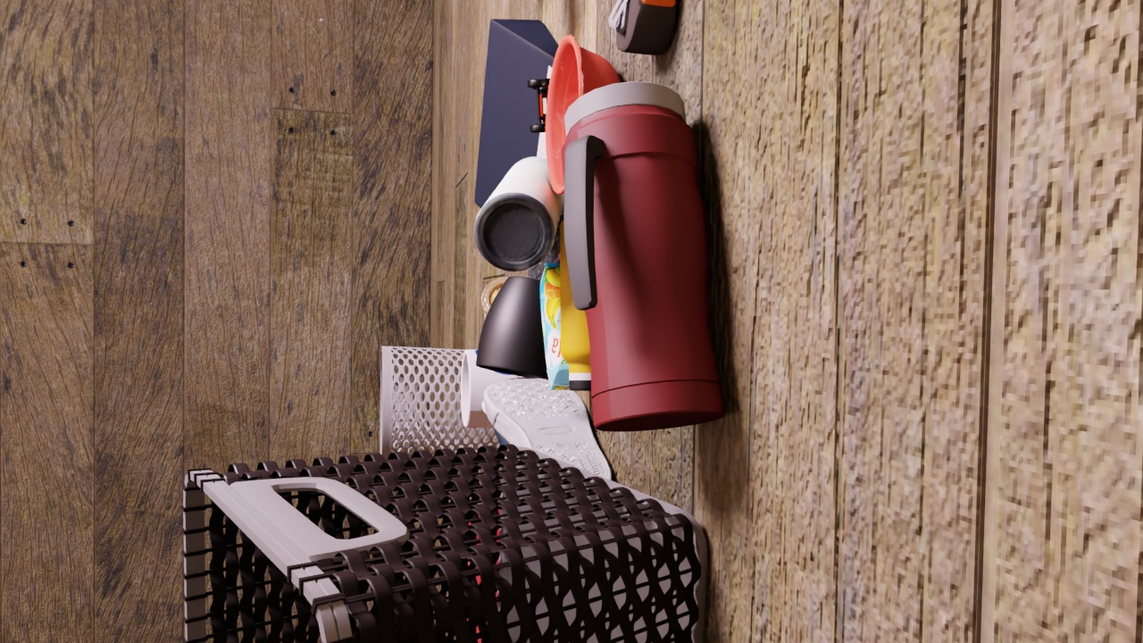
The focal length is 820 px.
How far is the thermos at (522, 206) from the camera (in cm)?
75.8
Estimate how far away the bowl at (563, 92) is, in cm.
69.5
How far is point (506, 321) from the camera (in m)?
0.849
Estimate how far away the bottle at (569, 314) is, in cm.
69.7
